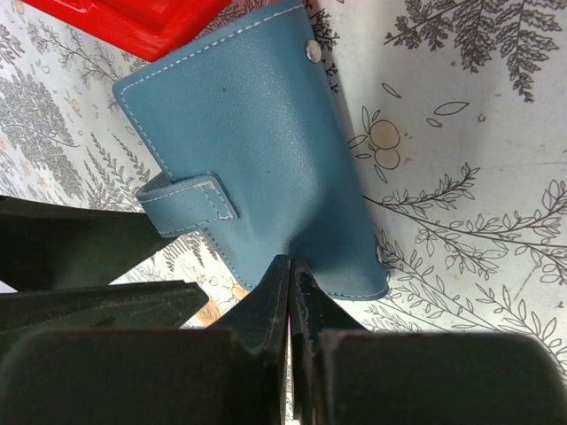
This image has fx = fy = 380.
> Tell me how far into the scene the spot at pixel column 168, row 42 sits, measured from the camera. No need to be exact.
Depth: 5 inches.
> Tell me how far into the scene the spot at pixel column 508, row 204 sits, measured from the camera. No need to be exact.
Depth: 4 inches.
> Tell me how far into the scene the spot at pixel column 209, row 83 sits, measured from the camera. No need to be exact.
Depth: 5 inches.
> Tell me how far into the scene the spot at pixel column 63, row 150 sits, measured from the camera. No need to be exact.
Depth: 12 inches.
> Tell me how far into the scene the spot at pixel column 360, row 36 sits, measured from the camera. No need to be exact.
Depth: 4 inches.
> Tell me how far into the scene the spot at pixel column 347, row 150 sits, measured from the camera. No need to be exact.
Depth: 5 inches.
